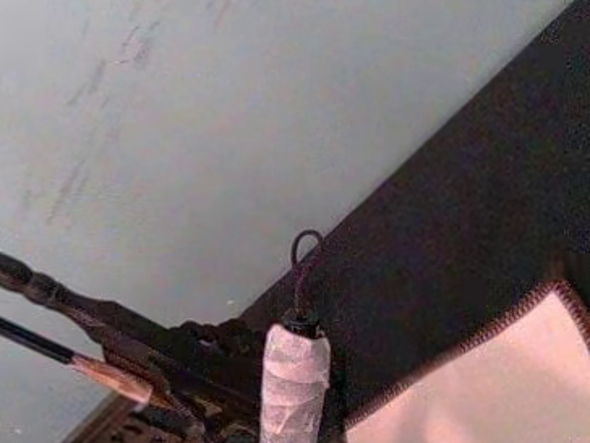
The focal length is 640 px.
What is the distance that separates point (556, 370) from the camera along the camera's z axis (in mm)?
233

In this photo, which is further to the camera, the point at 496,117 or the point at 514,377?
the point at 496,117

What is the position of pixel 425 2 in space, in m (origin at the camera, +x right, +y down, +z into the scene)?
(0.068, -0.115, 0.347)

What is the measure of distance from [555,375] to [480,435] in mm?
37

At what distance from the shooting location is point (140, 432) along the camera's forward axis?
31.5cm

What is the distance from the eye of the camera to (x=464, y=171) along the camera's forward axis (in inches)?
13.56

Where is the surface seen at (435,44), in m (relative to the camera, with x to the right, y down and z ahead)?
(0.076, -0.097, 0.362)

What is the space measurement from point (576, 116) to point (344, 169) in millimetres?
152

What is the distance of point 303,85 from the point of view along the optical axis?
37.7cm

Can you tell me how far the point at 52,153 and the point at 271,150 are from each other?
14.1 centimetres

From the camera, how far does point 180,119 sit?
0.39 metres

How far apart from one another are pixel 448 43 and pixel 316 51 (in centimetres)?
7.2

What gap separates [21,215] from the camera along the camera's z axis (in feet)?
1.43

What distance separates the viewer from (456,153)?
0.36 m

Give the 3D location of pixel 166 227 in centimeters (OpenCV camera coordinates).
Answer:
(-9.1, 0.5, 44.5)

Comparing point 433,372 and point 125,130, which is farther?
point 125,130

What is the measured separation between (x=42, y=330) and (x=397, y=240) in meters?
0.32

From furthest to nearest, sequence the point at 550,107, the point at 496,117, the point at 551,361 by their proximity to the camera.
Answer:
the point at 496,117
the point at 550,107
the point at 551,361

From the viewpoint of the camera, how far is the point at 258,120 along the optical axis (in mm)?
391

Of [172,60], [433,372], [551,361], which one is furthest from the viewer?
[172,60]

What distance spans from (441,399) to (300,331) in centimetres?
16.3

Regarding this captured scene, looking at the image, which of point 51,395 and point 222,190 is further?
point 51,395

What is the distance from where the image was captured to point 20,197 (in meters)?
0.43
